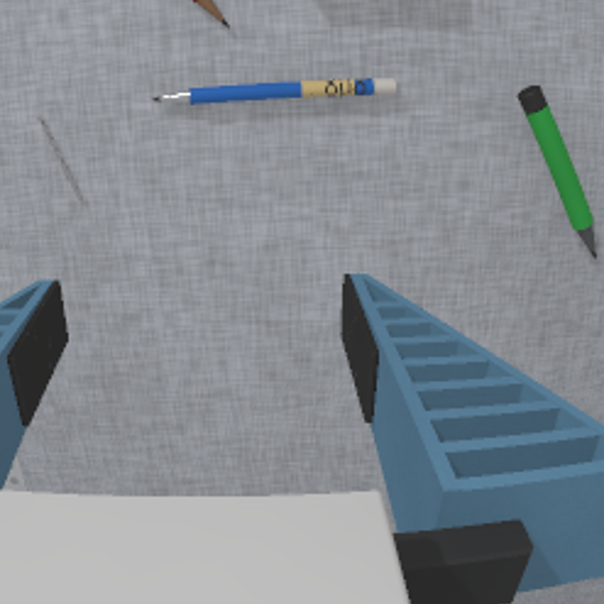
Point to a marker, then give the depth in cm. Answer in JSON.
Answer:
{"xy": [558, 162], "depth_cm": 37.6}

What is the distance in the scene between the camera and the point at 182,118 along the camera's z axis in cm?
35.9

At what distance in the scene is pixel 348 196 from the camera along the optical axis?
389 millimetres

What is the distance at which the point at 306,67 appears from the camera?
1.161 feet

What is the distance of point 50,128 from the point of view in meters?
0.35

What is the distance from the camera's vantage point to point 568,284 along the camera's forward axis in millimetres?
430

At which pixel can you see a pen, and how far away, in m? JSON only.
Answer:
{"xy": [282, 91], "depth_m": 0.349}
